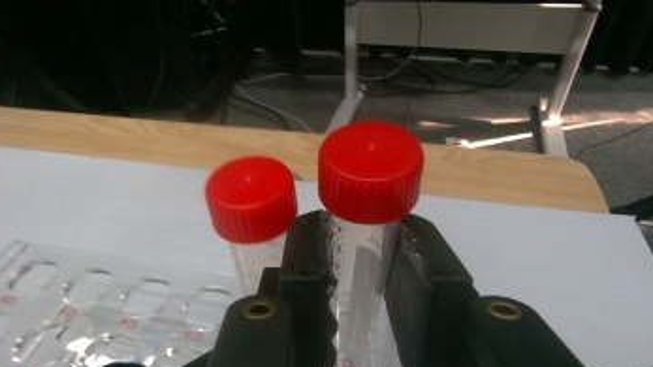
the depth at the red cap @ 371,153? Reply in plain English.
The distance from the camera to the red cap @ 371,153 is 6.9 cm.
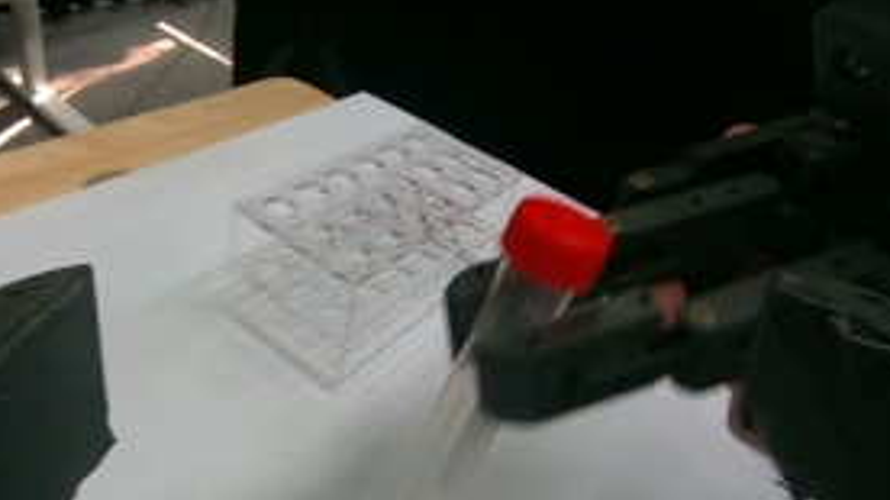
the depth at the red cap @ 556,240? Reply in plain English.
The distance from the camera to the red cap @ 556,240 is 13.7 cm.
